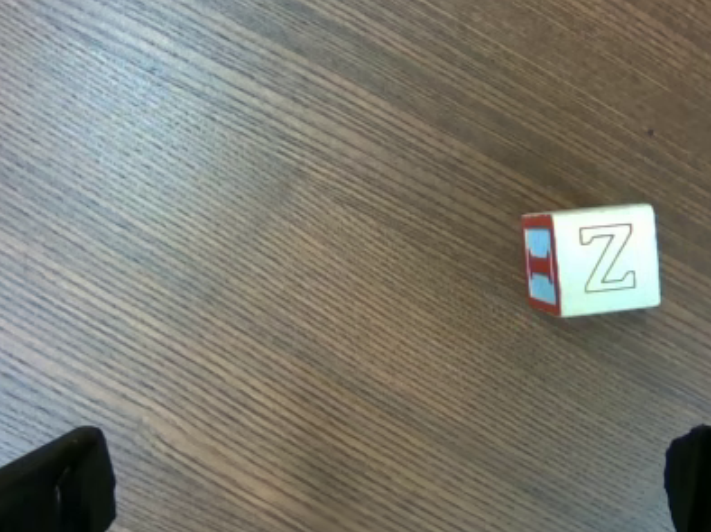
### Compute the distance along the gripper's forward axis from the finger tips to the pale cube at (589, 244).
7.9 cm along the approach axis.

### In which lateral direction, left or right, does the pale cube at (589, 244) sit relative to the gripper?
The pale cube at (589, 244)? right.

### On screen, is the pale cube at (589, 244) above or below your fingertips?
In the photo, the pale cube at (589, 244) is above the fingertips.

